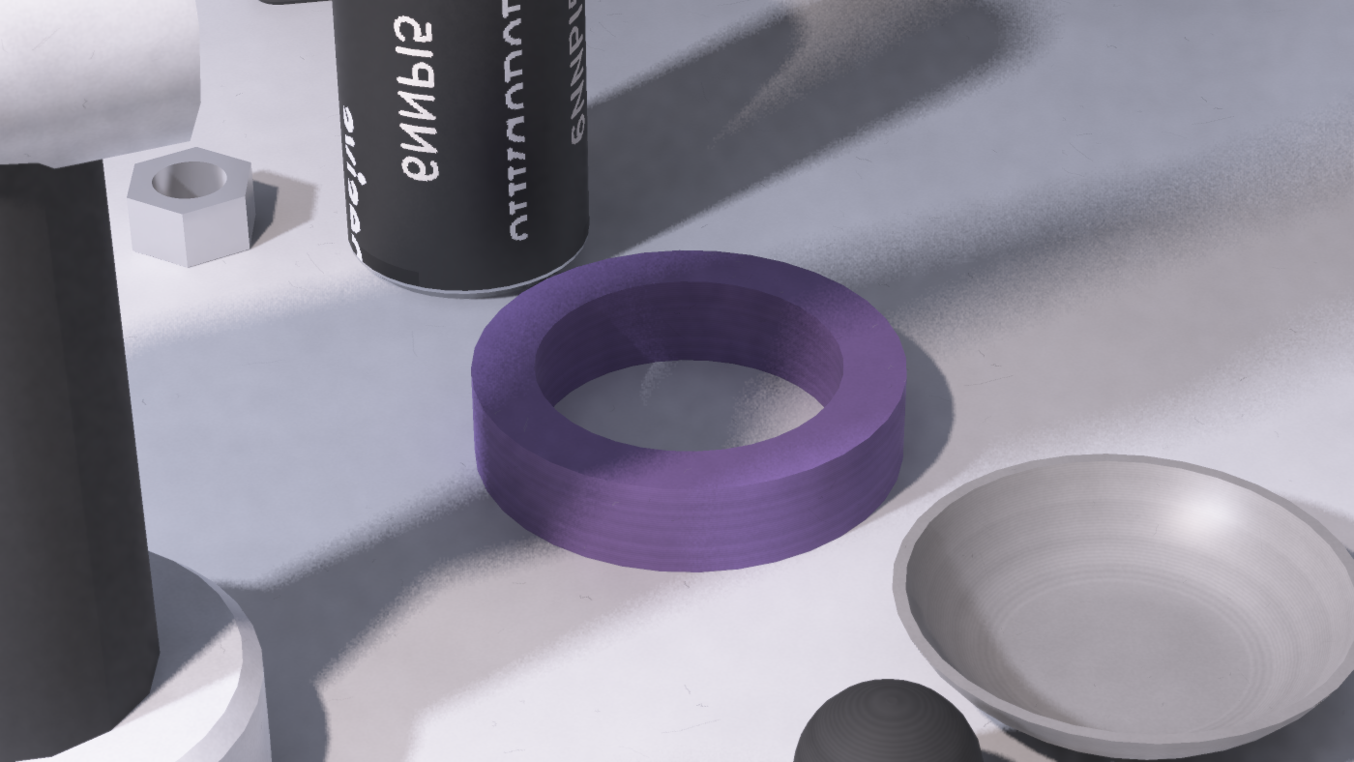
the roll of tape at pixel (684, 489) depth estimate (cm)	73.6
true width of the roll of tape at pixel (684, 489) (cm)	10.4
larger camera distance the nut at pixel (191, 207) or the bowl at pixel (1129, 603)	nut
